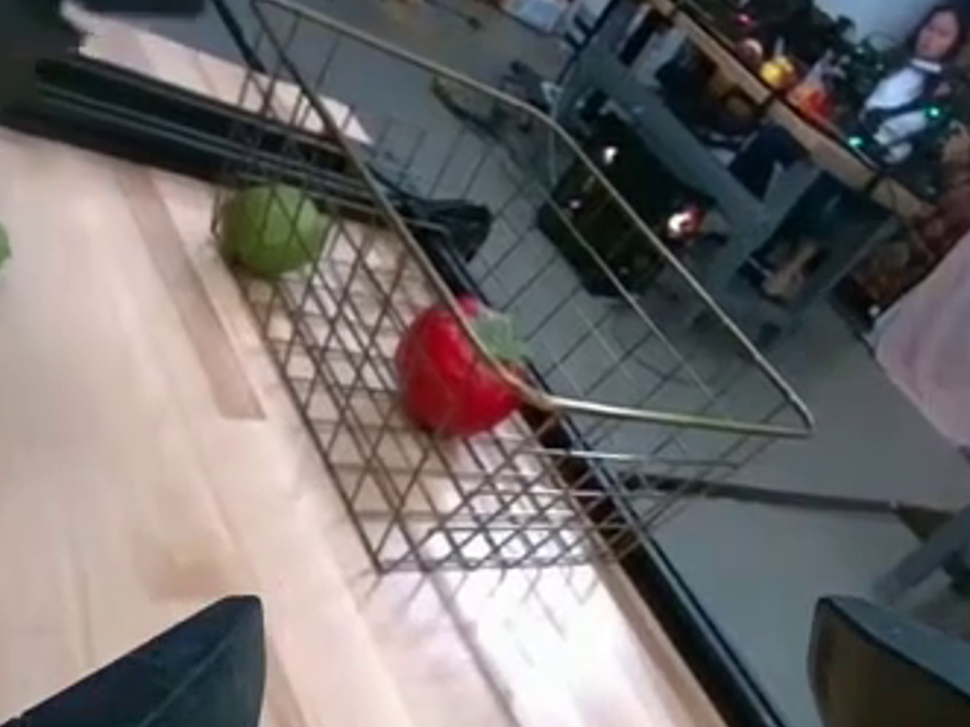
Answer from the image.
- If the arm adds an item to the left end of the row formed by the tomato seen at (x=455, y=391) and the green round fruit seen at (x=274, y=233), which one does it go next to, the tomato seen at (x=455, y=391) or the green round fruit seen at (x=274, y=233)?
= the green round fruit
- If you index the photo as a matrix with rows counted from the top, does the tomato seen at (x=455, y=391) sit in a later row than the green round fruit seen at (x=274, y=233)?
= yes
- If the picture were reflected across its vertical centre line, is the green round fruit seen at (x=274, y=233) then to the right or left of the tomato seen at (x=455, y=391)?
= right
